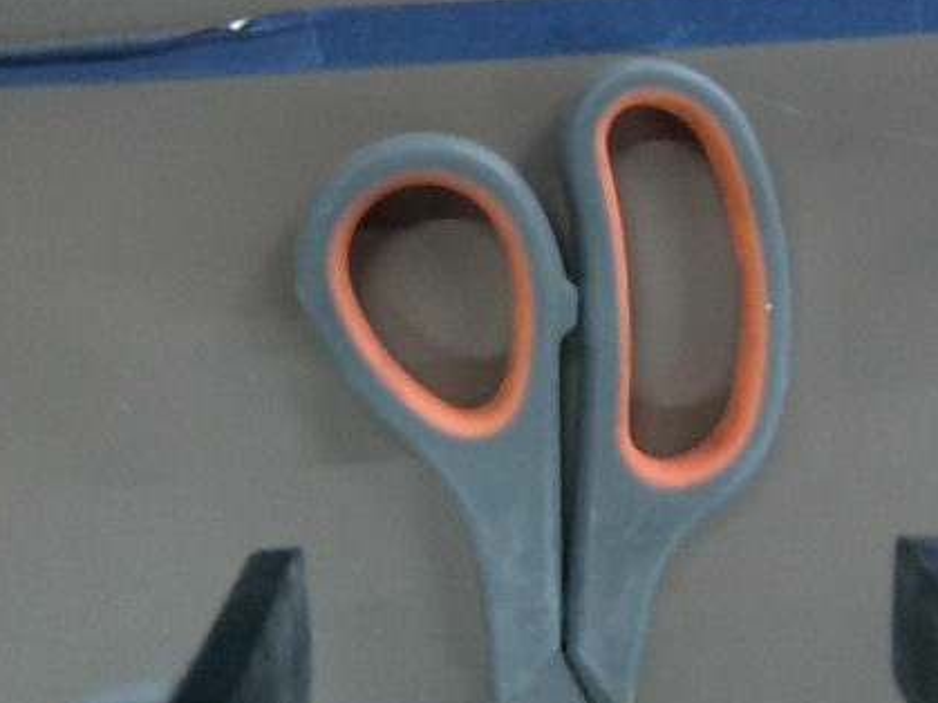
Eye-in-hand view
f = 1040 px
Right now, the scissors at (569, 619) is 1.4 centimeters from the gripper tips.
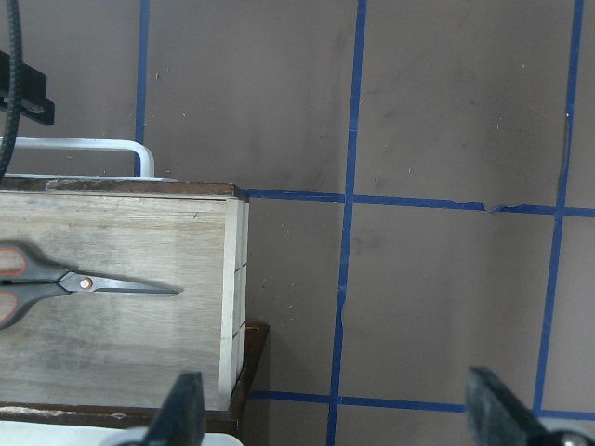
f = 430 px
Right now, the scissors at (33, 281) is 32.7 centimeters from the gripper tips.
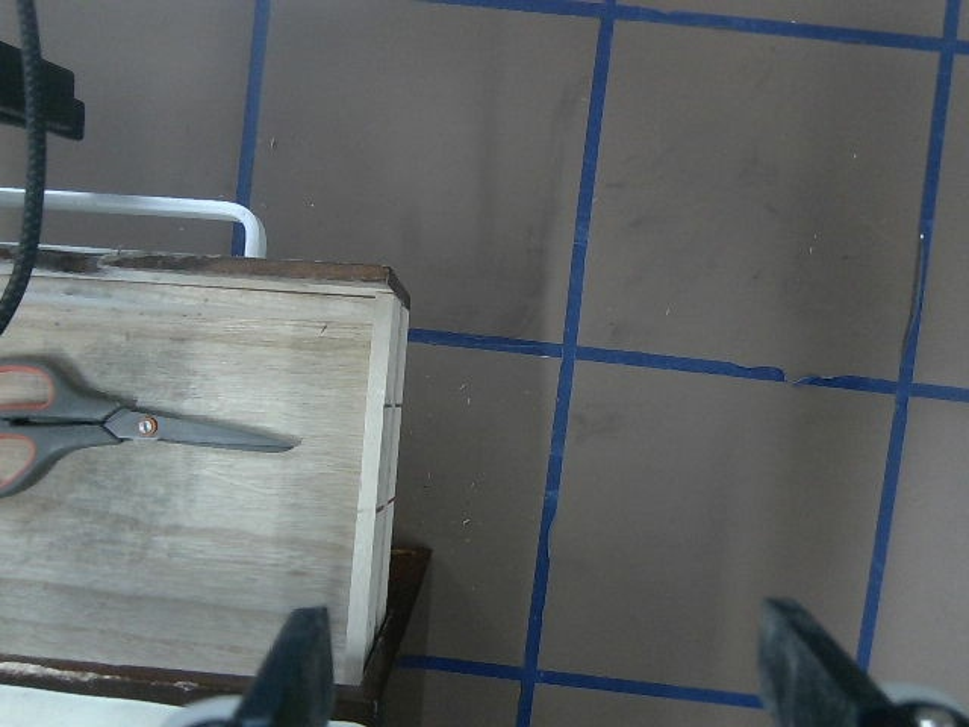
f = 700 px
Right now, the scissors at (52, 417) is 33.9 centimeters from the gripper tips.
